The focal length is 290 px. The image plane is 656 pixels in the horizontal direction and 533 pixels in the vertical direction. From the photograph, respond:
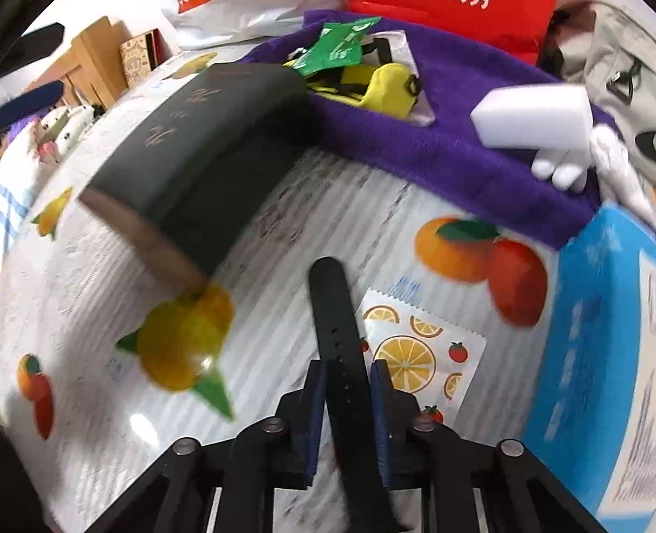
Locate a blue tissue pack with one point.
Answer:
[625, 352]

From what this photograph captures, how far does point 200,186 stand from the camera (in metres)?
0.112

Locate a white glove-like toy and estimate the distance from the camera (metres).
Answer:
[573,163], 0.131 metres

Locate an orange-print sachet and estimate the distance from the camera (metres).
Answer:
[418,347], 0.126 metres

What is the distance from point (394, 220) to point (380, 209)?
0.010m

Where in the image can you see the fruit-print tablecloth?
(83, 281)

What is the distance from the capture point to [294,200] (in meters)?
0.167

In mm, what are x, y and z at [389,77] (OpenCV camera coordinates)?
(37, -124, 156)

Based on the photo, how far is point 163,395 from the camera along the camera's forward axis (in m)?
0.123

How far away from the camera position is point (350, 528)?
9.0 cm

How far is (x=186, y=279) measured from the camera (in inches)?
5.10

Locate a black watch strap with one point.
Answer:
(337, 328)

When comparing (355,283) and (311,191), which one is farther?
(311,191)

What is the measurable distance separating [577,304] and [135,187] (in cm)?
20.5

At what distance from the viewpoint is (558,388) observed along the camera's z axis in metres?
0.089

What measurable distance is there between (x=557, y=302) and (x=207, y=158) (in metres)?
0.187

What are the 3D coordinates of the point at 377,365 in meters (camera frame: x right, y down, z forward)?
(0.020, 0.040, 0.111)

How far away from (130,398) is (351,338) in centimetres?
12.8

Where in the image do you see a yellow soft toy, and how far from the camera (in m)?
(389, 86), 0.156 m

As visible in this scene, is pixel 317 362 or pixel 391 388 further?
pixel 317 362

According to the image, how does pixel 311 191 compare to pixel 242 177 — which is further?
pixel 311 191

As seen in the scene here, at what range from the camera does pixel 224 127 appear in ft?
0.370

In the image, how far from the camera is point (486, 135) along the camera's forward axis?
0.165 m
